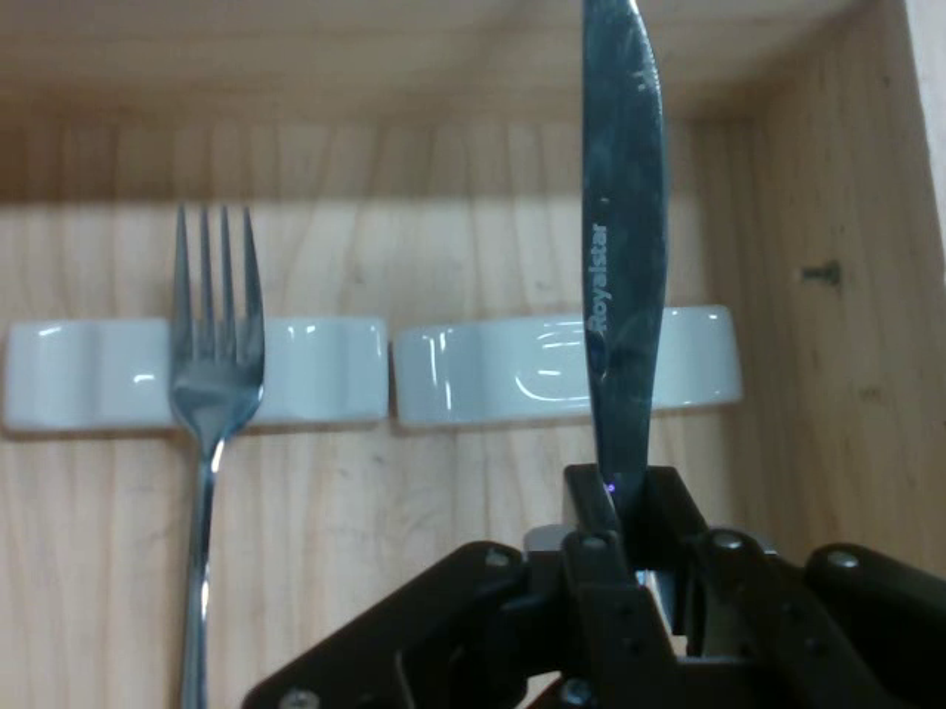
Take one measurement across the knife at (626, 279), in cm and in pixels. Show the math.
Actual size: about 1.6 cm
Opposite edges: (583, 279), (665, 279)
Size in the image = 665 - 583 = 82 px
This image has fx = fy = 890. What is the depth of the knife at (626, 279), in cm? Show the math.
Distance from the camera = focal length * actual size / size in the image = 890 * 1.6 / 82 = 17.4 cm
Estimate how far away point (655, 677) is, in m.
0.10
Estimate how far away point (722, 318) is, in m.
0.30
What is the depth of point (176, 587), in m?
0.27
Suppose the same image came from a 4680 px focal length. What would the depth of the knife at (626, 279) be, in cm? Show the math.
Distance from the camera = focal length * actual size / size in the image = 4680 * 1.6 / 82 = 91.3 cm
